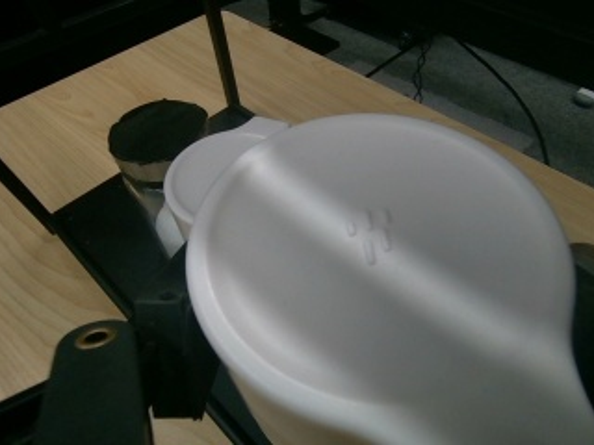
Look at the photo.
The Euclidean distance from the surface at 130,127 to the surface at 218,160 measures 3.2 inches.
The camera sees the surface at 309,36 at a depth of 68.2 inches.
Between the surface at 218,160 and the surface at 251,71, the nearer to the camera turns out to be the surface at 218,160.
Between the surface at 574,73 and the surface at 130,127, the one lying at greater depth is the surface at 130,127.
The z-distance from the camera to the surface at 205,141 is 7.3 inches.
The camera depth at the surface at 351,52 is 64.9 inches.
